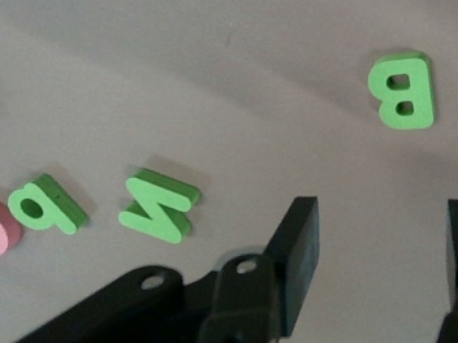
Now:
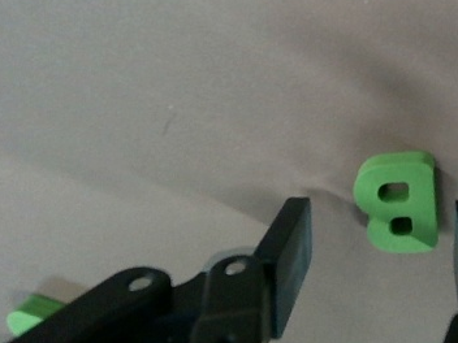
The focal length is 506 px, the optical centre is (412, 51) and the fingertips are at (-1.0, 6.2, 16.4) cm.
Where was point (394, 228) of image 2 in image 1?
[399, 110]
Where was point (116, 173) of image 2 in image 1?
[194, 75]
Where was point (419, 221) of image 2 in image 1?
[419, 105]
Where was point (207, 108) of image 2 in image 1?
[257, 23]
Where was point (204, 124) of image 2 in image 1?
[257, 35]
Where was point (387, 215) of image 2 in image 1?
[393, 99]
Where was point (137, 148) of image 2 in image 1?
[208, 56]
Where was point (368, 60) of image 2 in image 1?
out of view
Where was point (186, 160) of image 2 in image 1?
[244, 63]
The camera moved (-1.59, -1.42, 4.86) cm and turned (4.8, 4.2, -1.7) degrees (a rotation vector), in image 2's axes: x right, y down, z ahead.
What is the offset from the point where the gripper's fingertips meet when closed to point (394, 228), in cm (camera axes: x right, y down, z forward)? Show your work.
In image 1: (399, 110)
Lens distortion: small
With the camera's turn undone = (399, 110) rotated by (-4.8, -4.2, 1.7) degrees = (359, 153)
Shift in y = 153 - 228 = -75 px
Pixels from centre = 153 - 51 = 102 px
Depth = (focal length × move down - pixels from centre × move ahead) / shift = (506 × (-1.42) - 102 × 4.86) / (-75) = (-718.52 - 495.72) / (-75) = -1214.24 / (-75) = 16.2 cm
Right of the camera = (x - centre x) × depth / focal length = (394 - 412) × 16.2 / 506 = -0.6 cm
Down from the camera = (y - centre y) × depth / focal length = (228 - 51) × 16.2 / 506 = 5.7 cm
Offset = (right, down, depth) - fingertips = (-0.6, 5.7, 16.2) - (-1.0, 6.2, 16.4) = (0.4, -0.5, -0.2) cm
Would closing now pinch that exact spot? yes
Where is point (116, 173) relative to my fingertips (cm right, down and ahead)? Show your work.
In image 1: (194, 75)
Lens distortion: small
With the camera's turn undone = (194, 75) rotated by (-4.8, -4.2, 1.7) degrees = (145, 112)
Shift in y = 112 - 173 = -61 px
Pixels from centre = 112 - 51 = 61 px
Depth = (focal length × move down - pixels from centre × move ahead) / shift = (506 × (-1.42) - 61 × 4.86) / (-61) = (-718.52 - 296.46) / (-61) = -1014.98 / (-61) = 16.6 cm
Right of the camera = (x - centre x) × depth / focal length = (116 - 412) × 16.6 / 506 = -9.7 cm
Down from the camera = (y - centre y) × depth / focal length = (173 - 51) × 16.6 / 506 = 4.0 cm
Offset = (right, down, depth) - fingertips = (-9.7, 4.0, 16.6) - (-1.0, 6.2, 16.4) = (-8.7, -2.2, 0.2) cm
Would closing now pinch that exact spot? no
